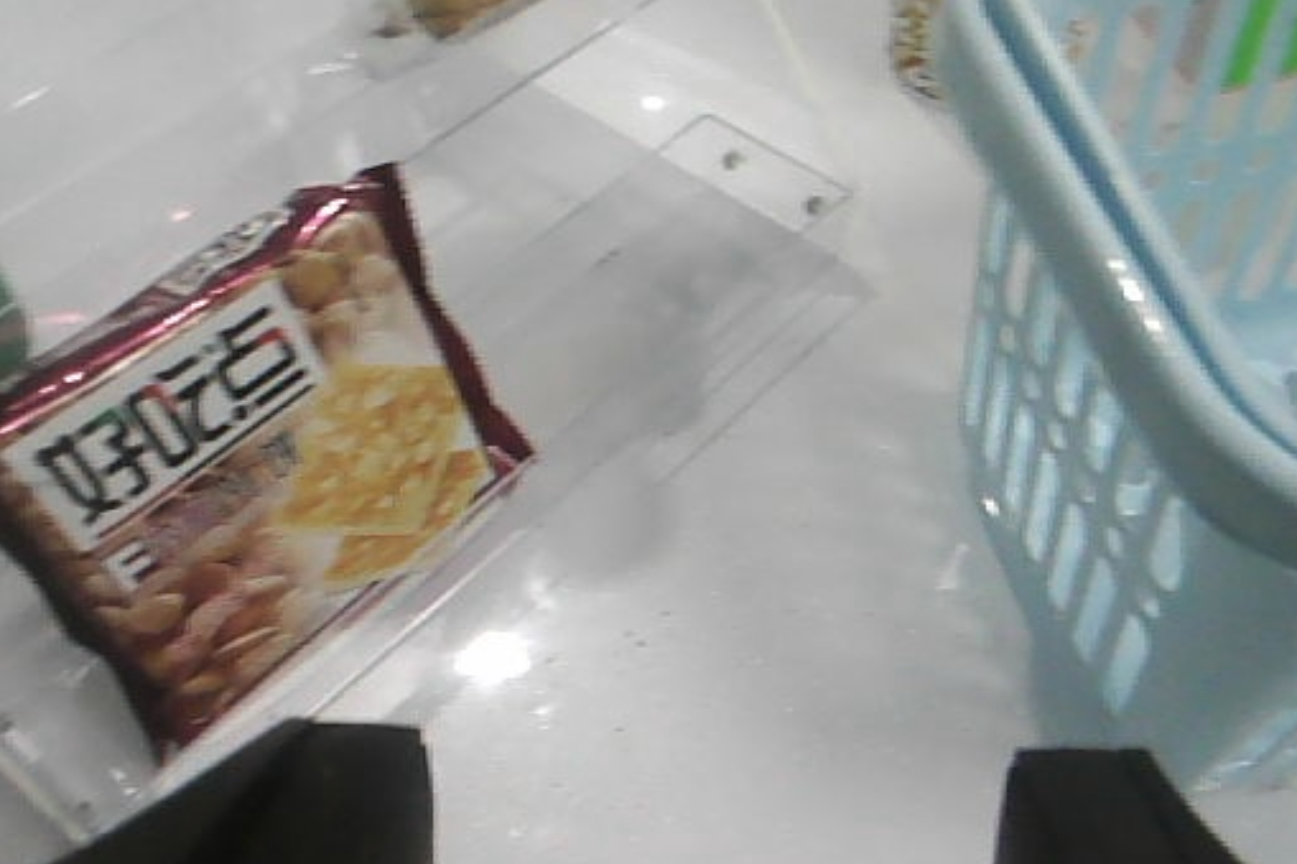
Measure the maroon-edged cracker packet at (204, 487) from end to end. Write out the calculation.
Physical size ≈ 13.7 cm
Endpoints: (46, 593), (451, 323)
Apparent size = √((451 − 46)² + (593 − 323)²) = 487 px
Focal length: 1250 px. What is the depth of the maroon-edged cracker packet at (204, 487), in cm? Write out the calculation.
Depth = focal length × physical size ÷ apparent size = 1250 × 13.7 ÷ 487 = 35.2 cm
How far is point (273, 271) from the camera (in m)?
0.340
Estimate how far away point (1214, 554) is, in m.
0.277
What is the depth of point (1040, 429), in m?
0.360
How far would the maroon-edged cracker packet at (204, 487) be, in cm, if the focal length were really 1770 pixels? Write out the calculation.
Depth = focal length × physical size ÷ apparent size = 1770 × 13.7 ÷ 487 = 49.8 cm
